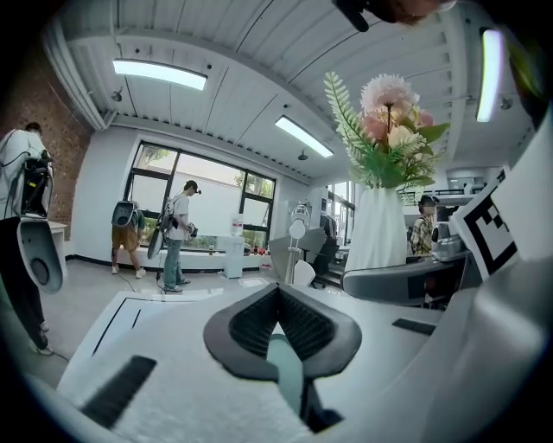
**From where this photo was taken, how far away is the vase at pixel x=376, y=229?**
13 centimeters

**How far away from the viewer does the spot at pixel x=195, y=154 sit?**
249 centimeters

**Seen from the camera, which is farther off, the spot at pixel x=261, y=113 or the spot at pixel x=305, y=161?**
the spot at pixel x=305, y=161

